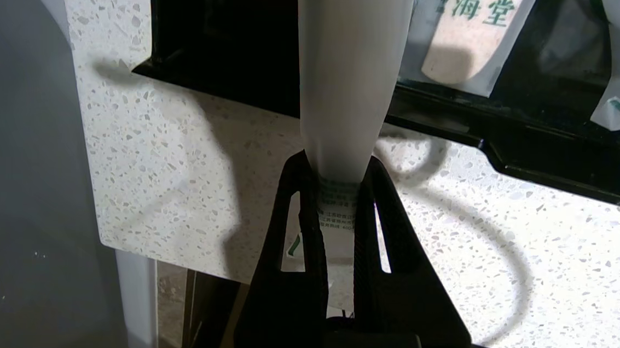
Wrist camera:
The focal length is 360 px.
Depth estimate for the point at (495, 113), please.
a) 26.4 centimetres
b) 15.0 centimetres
b)
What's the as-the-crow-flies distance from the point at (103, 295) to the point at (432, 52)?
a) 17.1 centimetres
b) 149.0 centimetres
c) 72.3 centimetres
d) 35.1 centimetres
b)
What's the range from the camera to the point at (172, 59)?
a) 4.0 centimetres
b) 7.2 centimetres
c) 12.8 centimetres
c)
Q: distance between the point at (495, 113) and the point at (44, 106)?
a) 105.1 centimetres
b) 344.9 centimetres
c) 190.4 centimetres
a)
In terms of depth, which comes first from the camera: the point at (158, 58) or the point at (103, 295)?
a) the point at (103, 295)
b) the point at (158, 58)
b)
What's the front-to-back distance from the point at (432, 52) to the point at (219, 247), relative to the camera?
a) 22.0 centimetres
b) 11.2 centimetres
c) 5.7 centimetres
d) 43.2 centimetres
b)
